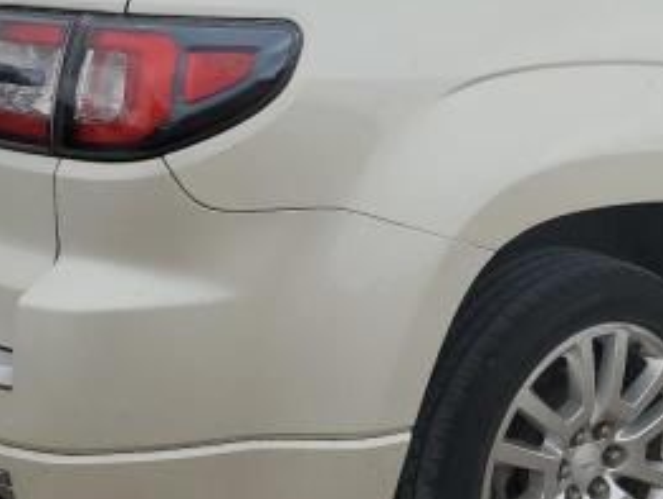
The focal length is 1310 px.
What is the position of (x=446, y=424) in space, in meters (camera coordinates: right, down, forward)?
(0.20, 0.30, 2.26)

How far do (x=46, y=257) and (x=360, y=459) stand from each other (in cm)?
59

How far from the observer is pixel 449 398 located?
7.40ft

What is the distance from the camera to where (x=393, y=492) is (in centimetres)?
223

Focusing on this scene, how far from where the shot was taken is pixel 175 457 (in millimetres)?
2117

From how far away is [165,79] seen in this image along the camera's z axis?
2.00 m

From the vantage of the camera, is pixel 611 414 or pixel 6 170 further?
pixel 611 414

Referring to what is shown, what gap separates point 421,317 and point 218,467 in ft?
1.29

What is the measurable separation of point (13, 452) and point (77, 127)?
19.9 inches

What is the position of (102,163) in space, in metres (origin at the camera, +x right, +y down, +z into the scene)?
(-0.34, -0.13, 2.03)

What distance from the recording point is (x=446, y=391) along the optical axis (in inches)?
89.1

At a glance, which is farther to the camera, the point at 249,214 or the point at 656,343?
the point at 656,343

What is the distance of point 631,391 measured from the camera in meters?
2.53

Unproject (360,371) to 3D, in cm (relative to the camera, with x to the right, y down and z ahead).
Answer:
(5, 19, 212)

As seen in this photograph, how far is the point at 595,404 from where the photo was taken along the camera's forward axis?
2457mm

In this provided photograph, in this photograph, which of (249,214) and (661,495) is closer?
(249,214)

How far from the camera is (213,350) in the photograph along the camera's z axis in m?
2.06

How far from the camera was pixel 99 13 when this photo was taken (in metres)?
2.03

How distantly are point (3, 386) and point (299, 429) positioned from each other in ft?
1.48

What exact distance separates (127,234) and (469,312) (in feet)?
2.01

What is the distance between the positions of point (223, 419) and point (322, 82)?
547mm
